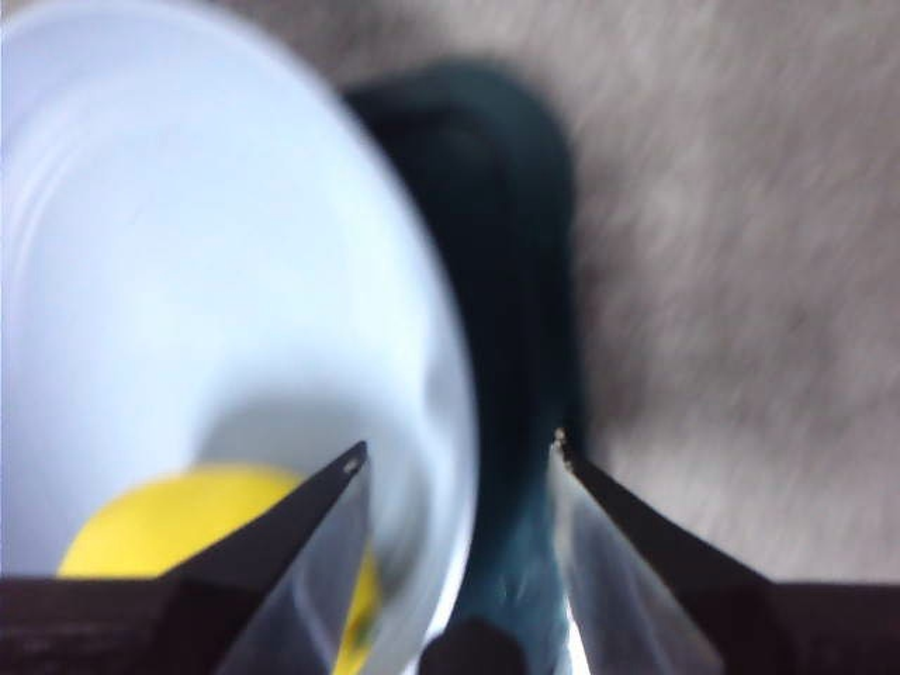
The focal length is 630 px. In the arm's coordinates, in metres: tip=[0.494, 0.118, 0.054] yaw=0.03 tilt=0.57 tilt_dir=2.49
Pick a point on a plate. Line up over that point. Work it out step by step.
Plate: at (184, 281)
Where the gripper would land: (470, 485)
Gap right in the picture: about -0.091 m
Gap up in the picture: about 0.042 m
Picture right, in the arm's axes = (cos(yaw), sin(yaw)) = (cos(0.03), sin(0.03)) = (1.000, 0.030)
Picture up, in the arm's axes = (-sin(yaw), cos(yaw)) = (-0.030, 1.000)
Move = gap right * picture right + gap up * picture up = -0.091 * (1.000, 0.030) + 0.042 * (-0.030, 1.000) = (-0.092, 0.039) m
New position = tip + move = (0.494, 0.118) + (-0.092, 0.039) = (0.402, 0.157) m
Distance to move = sqrt((-0.092)^2 + 0.039^2) = 0.100 m
Lined up to begin with (within 0.02 m)? 0.100 >= 0.02, so no
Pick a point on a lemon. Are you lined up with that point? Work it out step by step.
Lemon: at (184, 540)
Where the gripper would land: (470, 485)
Gap right in the picture: about -0.055 m
Gap up in the picture: about -0.014 m
Picture right, in the arm's axes = (cos(yaw), sin(yaw)) = (cos(0.03), sin(0.03)) = (1.000, 0.030)
Picture up, in the arm's axes = (-sin(yaw), cos(yaw)) = (-0.030, 1.000)
Move = gap right * picture right + gap up * picture up = -0.055 * (1.000, 0.030) + (-0.014) * (-0.030, 1.000) = (-0.055, -0.016) m
New position = tip + move = (0.494, 0.118) + (-0.055, -0.016) = (0.439, 0.102) m
Distance to move = sqrt((-0.055)^2 + (-0.016)^2) = 0.057 m
Lined up (within 0.02 m)? 0.057 >= 0.02, so no
